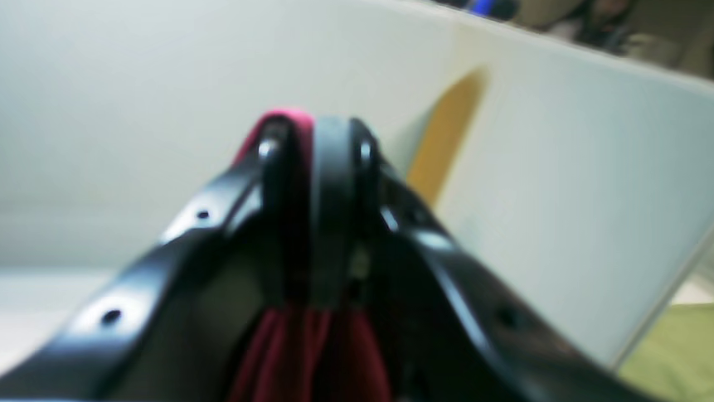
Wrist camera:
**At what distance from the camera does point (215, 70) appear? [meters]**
From the viewpoint of this photo, point (215, 70) is 0.532 meters away.

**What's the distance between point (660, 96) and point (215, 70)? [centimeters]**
The distance from point (660, 96) to point (215, 70) is 52.7 centimeters.

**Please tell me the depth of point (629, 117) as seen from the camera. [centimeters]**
Seen from the camera, point (629, 117) lies at a depth of 58.3 centimeters.

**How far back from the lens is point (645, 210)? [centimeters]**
From the viewpoint of this photo, point (645, 210) is 57.2 centimeters away.

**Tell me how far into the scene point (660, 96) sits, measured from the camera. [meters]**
In this image, the depth of point (660, 96) is roughly 0.555 meters.

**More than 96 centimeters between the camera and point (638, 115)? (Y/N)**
N.

